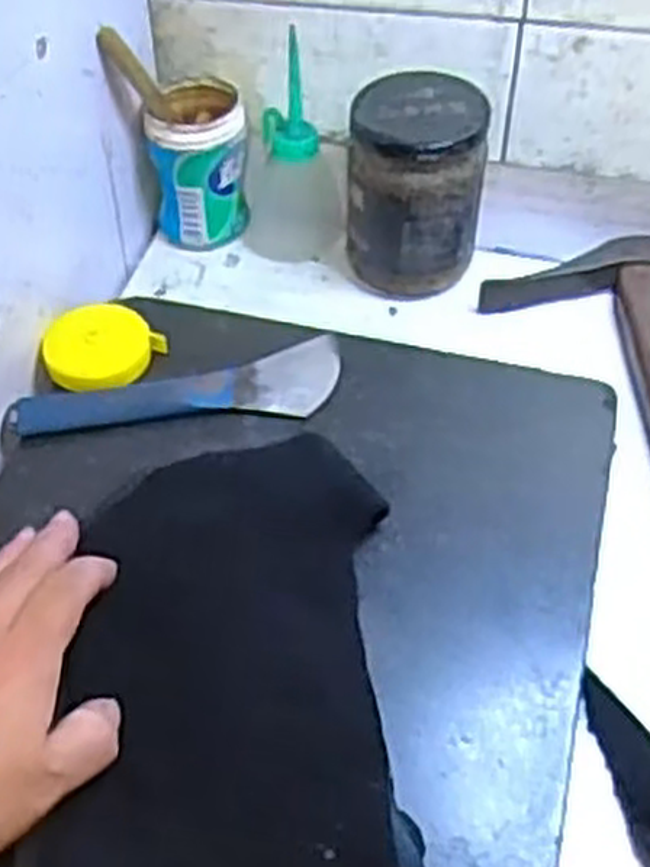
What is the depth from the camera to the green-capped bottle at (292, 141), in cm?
57.9
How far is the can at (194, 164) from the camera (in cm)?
59.3
